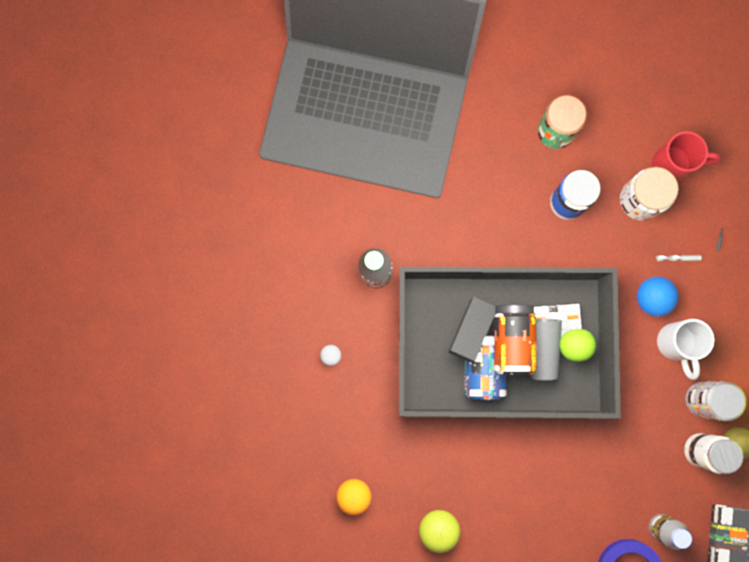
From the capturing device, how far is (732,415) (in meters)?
1.505

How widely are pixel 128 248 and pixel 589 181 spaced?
869 millimetres

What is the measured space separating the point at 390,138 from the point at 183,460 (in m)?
0.722

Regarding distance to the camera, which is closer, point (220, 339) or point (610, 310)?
point (610, 310)

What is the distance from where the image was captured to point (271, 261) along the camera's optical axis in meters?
1.680

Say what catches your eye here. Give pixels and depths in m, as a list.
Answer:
- mug (683, 155): 1.677 m
- bottle (375, 268): 1.492 m

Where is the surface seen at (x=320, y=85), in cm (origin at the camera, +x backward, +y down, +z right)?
(-170.3, -37.8, -10.4)

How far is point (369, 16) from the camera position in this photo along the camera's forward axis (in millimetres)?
1596

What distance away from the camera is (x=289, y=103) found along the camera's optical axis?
66.97 inches

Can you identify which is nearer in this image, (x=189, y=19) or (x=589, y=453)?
(x=589, y=453)

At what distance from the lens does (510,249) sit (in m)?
1.670

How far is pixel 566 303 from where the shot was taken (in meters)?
1.653

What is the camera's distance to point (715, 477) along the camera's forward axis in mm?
1613

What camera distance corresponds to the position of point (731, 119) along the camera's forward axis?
1.686m

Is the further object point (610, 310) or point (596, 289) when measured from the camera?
point (596, 289)

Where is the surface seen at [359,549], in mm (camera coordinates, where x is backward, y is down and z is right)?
(-1616, 492, -27)

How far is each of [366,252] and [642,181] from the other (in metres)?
0.510

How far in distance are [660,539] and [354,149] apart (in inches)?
35.36
